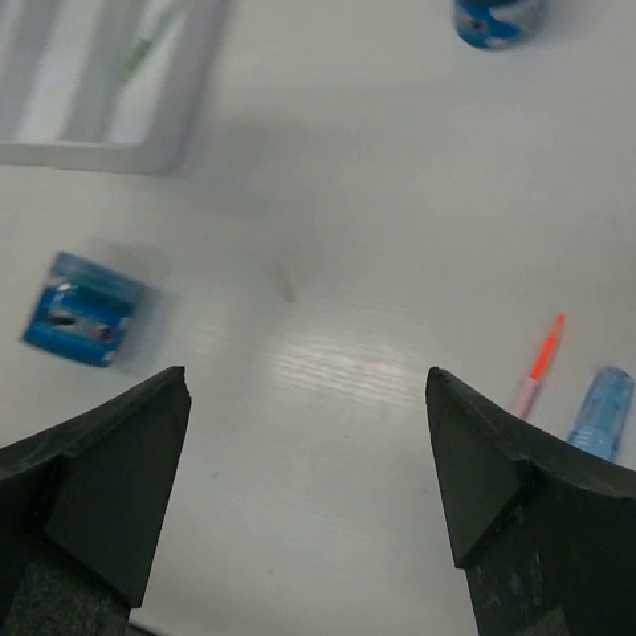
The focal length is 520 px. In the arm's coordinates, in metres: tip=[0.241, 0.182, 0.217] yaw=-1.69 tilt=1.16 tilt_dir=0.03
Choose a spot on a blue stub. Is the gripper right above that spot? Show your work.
Blue stub: pixel (600, 411)
Going straight down, the gripper lands at: (417, 421)
Offset right in the picture ≈ 0.105 m
Offset up in the picture ≈ 0.004 m
Picture right, in the arm's axes = (cos(yaw), sin(yaw)) = (cos(-1.69), sin(-1.69)) = (-0.119, -0.993)
Picture up, in the arm's axes = (-sin(yaw), cos(yaw)) = (0.993, -0.119)
Move = offset right × picture right + offset up × picture up = 0.105 × (-0.119, -0.993) + 0.004 × (0.993, -0.119) = (-0.009, -0.105) m
Goal = tip + move = (0.241, 0.182) + (-0.009, -0.105) = (0.232, 0.077) m
Distance to move = √((-0.009)² + (-0.105)²) = 0.105 m
Lined up (within 0.02 m)? 0.105 ≥ 0.02, so no
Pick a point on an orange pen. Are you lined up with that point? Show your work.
Orange pen: pixel (537, 365)
Going straight down, the gripper lands at: (417, 421)
Offset right in the picture ≈ 0.075 m
Offset up in the picture ≈ 0.032 m
Picture right, in the arm's axes = (cos(yaw), sin(yaw)) = (cos(-1.69), sin(-1.69)) = (-0.119, -0.993)
Picture up, in the arm's axes = (-sin(yaw), cos(yaw)) = (0.993, -0.119)
Move = offset right × picture right + offset up × picture up = 0.075 × (-0.119, -0.993) + 0.032 × (0.993, -0.119) = (0.023, -0.078) m
Goal = tip + move = (0.241, 0.182) + (0.023, -0.078) = (0.264, 0.104) m
Distance to move = √(0.023² + (-0.078)²) = 0.081 m
Lined up (within 0.02 m)? 0.081 ≥ 0.02, so no
